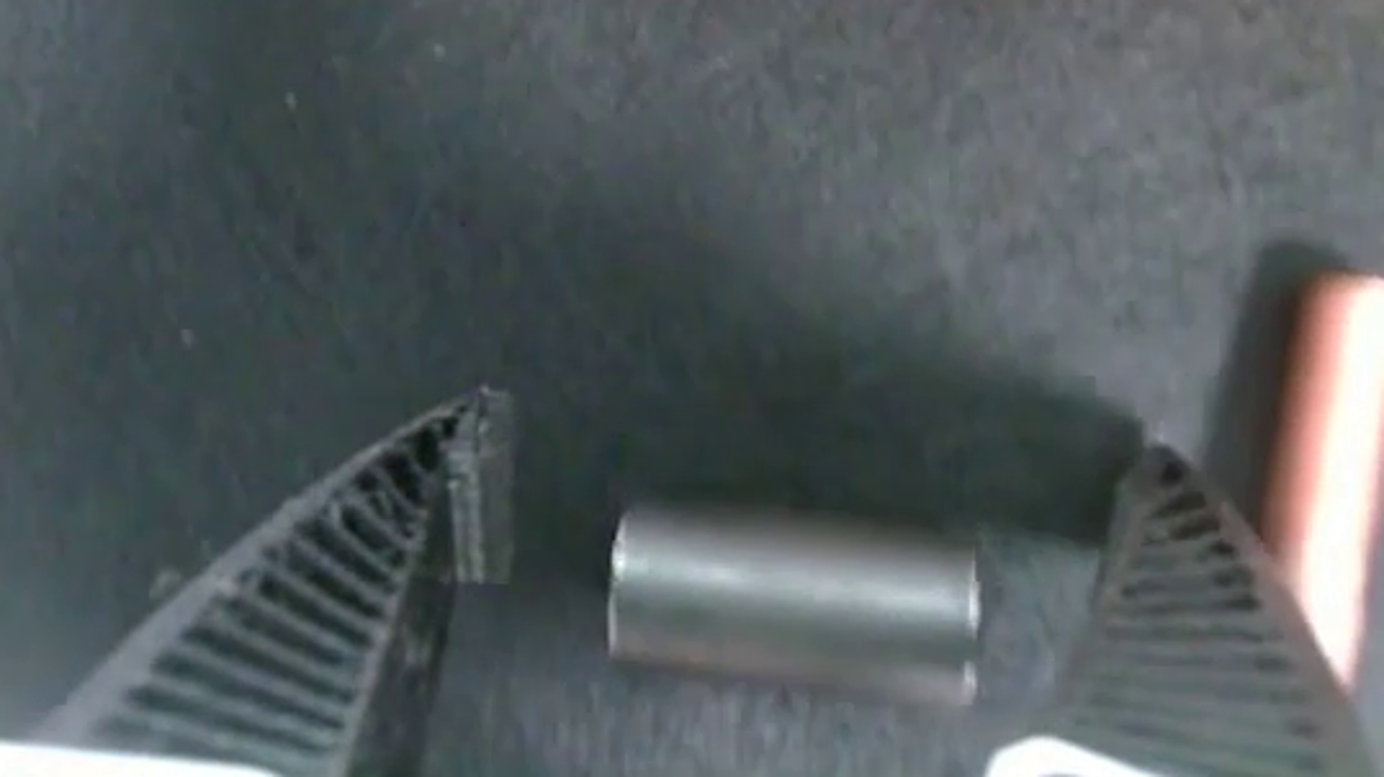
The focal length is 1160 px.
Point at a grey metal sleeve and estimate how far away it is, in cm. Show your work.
Pixel: (785, 598)
Opposite edges: (785, 677), (809, 517)
Size in pixels = √((809 − 785)² + (677 − 517)²) = 162 px
Actual size ≈ 1.8 cm
Distance from the camera = focal length × actual size / size in pixels = 1160 × 1.8 / 162 = 12.9 cm
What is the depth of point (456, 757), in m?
0.15
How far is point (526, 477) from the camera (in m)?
0.15
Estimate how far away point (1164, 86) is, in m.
0.13
